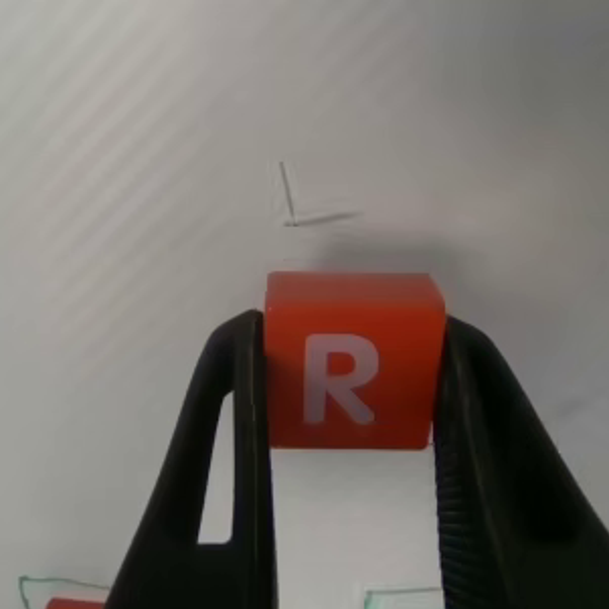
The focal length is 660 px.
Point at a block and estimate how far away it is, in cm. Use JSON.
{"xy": [351, 322], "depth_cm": 10.8}
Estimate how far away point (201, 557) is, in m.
0.08
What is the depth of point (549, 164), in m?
0.13
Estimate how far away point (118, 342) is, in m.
0.16
